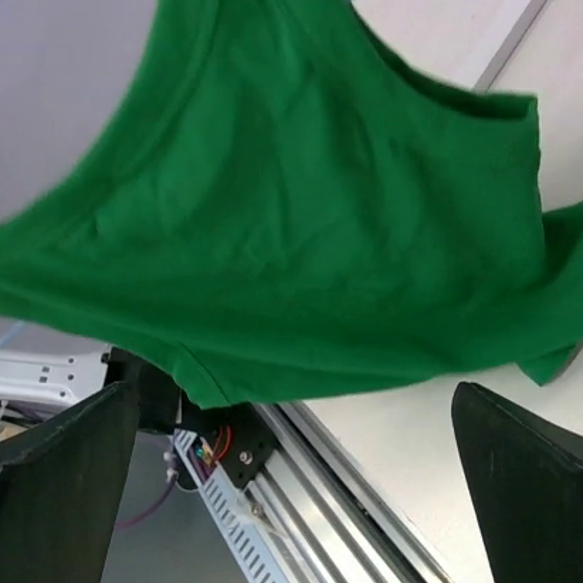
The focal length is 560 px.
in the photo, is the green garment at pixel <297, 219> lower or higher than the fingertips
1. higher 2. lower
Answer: 1.
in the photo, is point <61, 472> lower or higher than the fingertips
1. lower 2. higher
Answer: 1.
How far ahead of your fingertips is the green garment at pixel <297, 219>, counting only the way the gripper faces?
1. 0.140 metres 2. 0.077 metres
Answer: 1.
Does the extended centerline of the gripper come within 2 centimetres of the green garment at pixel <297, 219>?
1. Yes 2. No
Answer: 2.
